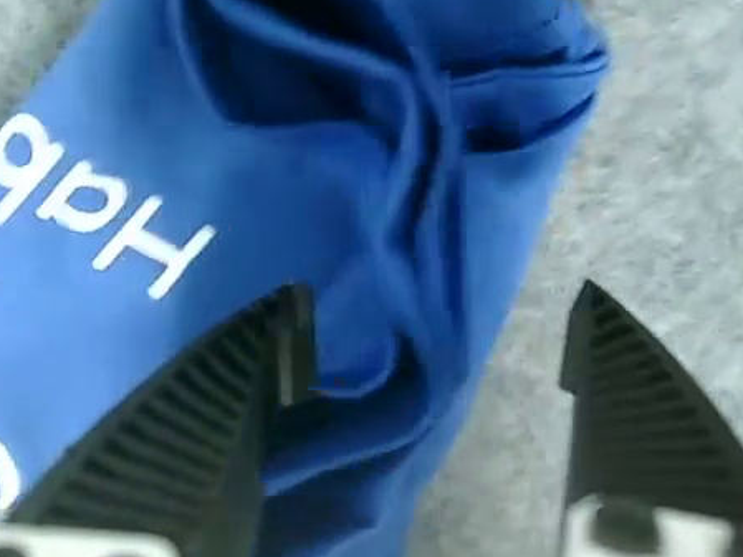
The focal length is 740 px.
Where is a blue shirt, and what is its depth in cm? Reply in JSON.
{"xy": [280, 162], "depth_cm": 15.0}
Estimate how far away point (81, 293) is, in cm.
15.5
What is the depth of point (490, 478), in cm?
19.3
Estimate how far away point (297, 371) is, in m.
0.12
